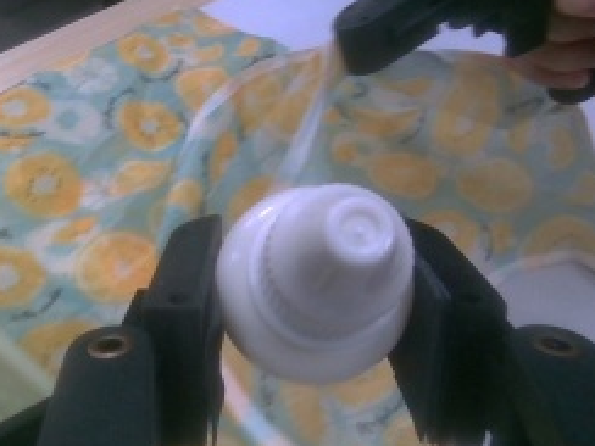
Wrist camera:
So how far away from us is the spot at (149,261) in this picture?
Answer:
That's 307 millimetres.
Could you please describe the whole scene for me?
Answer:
A gripper with dark jaws holds a rounded, glossy white object with a smaller raised part on top. Behind it is a teal material printed with yellow and orange fruit slices, along with a clear, see-through item. At the top right, a hand is holding a black device.
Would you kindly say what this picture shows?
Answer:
It shows a black gripper holding a shiny white rounded object above a fruit-patterned surface, with a hand holding a black device nearby.
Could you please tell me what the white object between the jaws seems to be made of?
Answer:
Smooth, glossy plastic, it seems.
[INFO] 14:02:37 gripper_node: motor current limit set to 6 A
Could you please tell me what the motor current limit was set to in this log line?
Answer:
6 A
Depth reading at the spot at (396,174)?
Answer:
Approximately 384 millimetres.
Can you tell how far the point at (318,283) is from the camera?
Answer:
The camera is 72 millimetres from the point at (318,283).
